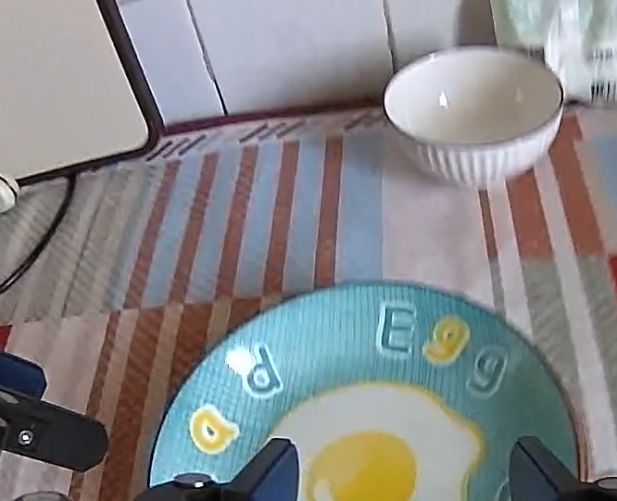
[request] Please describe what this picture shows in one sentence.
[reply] A teal plate decorated with a fried egg and a white ribbed bowl sit on a colourful patterned cloth, with dark gripper parts visible at the bottom edge.
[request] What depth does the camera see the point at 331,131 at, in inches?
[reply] By my estimate, the point at 331,131 is 20.9in from the camera.
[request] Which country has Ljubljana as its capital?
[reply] Slovenia
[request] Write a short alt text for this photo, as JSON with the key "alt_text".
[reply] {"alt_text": "An egg-themed plate and a small white bowl on a tablecloth, seen from a gripper camera"}
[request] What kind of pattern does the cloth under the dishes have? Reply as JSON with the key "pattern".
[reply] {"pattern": "stripes"}
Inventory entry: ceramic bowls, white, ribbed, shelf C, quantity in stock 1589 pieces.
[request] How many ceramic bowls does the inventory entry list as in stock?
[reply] 1589 pieces
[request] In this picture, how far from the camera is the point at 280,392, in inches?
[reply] The image puts the point at 280,392 at a depth of 13.7in.
